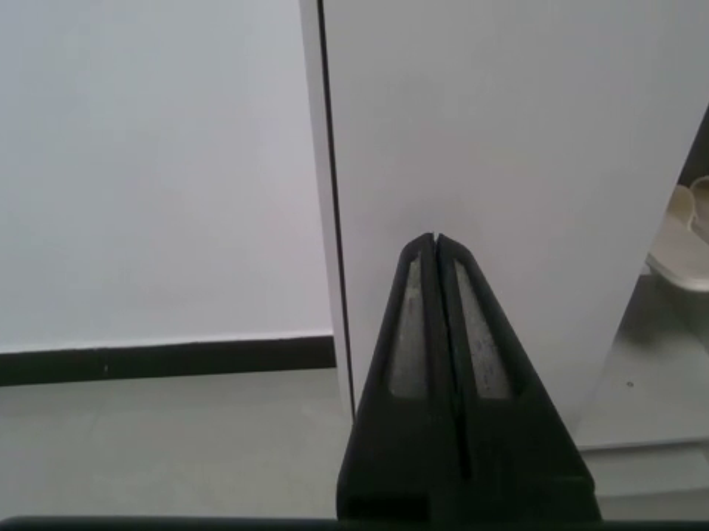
1. Where along the depth axis is the surface at (237, 409), counting from the camera?
~740 mm
2. Estimate depth: the surface at (672, 422).
~536 mm
3. Farther one, the surface at (117, 261) or the surface at (486, 213)?
the surface at (117, 261)
4. Camera distance of the surface at (396, 195)?
~307 mm
5. What's the distance between the surface at (117, 261) and the surface at (486, 213)?
~535 mm
6. How much distance separates the camera from the surface at (491, 142)?
~289 mm
7. camera to the surface at (117, 509) distance pls
~627 mm
8. I'm wondering how far the surface at (396, 195) is from the surface at (491, 142).
~66 mm
